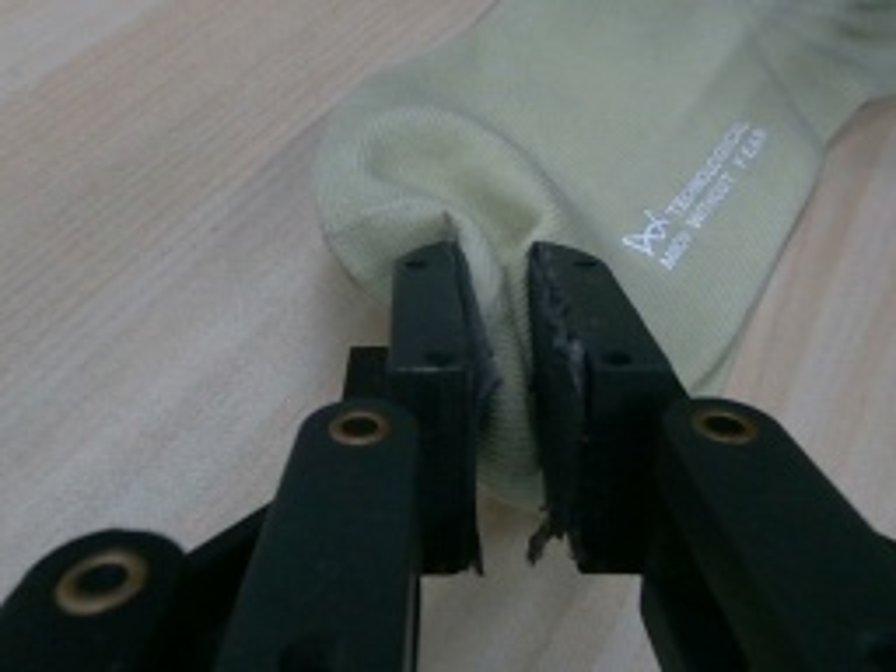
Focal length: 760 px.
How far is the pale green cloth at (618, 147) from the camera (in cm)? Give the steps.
Physical size ≈ 8.2 cm
Edge pixels: (487, 18), (761, 288)
Size in pixels = sqrt((761 - 487)^2 + (288 - 18)^2) = 385 px
Distance = focal length * physical size / size in pixels = 760 * 8.2 / 385 = 16.2 cm
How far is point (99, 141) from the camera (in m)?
0.143
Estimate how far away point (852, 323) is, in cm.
14.7
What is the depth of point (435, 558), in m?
0.076
